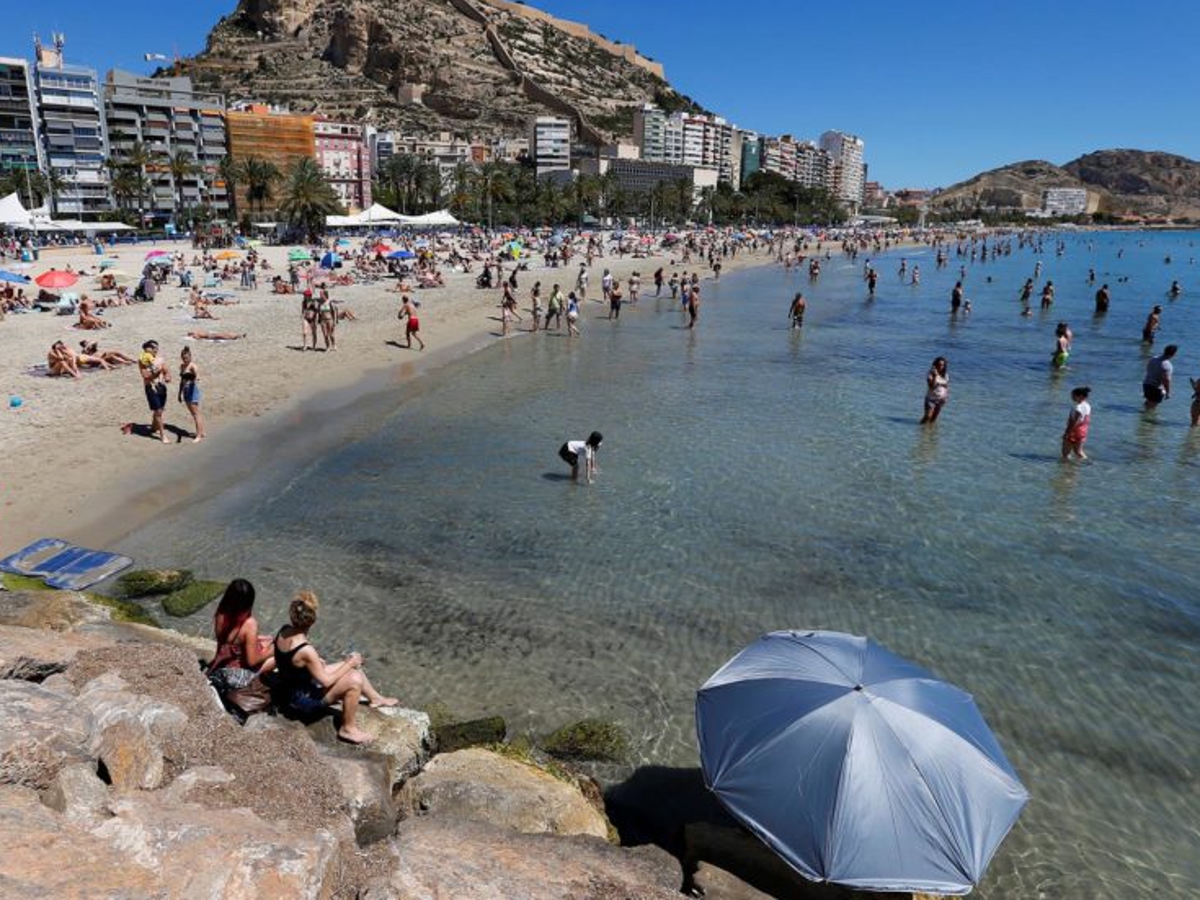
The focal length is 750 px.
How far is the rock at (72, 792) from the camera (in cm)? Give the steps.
Edges: (40, 794), (109, 794)
Physical size ~ 35.3 cm
Apparent size = 109 - 40 = 69 px
Distance = focal length * physical size / apparent size = 750 * 35.3 / 69 = 383.7 cm
